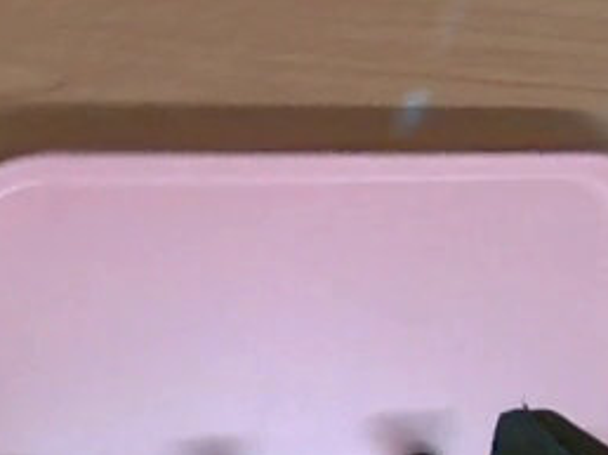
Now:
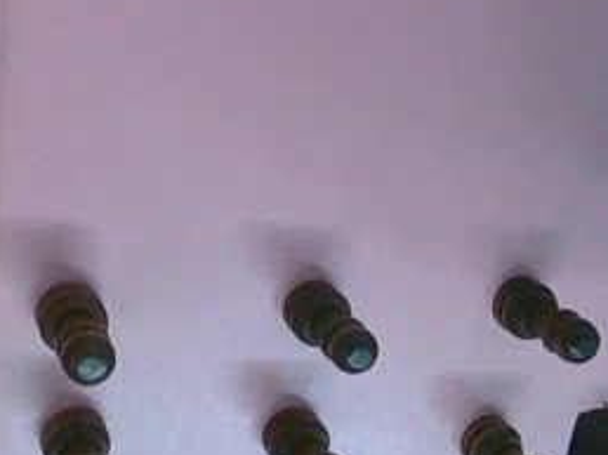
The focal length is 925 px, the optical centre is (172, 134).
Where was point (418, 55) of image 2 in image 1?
[294, 284]
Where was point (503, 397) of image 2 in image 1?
out of view
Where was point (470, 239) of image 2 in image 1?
[365, 427]
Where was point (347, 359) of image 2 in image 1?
out of view
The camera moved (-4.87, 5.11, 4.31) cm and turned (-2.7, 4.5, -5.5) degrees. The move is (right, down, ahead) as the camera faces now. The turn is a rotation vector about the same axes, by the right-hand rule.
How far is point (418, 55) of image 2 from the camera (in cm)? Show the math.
Same point in image 1: (294, 284)
Lens distortion: small
Corrected for the turn = (294, 284) rotated by (2.7, -4.5, 5.5) degrees = (208, 246)
Parallax in x = 208 − 418 = -210 px
Pixels from centre = 208 − 172 = 36 px
Depth = (focal length × move right − pixels from centre × move ahead) / parallax = (925 × (-4.87) − 36 × 4.31) / (-210) = (-4504.75 − 155.16) / (-210) = -4659.91 / (-210) = 22.2 cm
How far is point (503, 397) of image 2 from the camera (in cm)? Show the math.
Same point in image 1: out of view, so can't triangulate
Depth by eye ≈ 25.0 cm
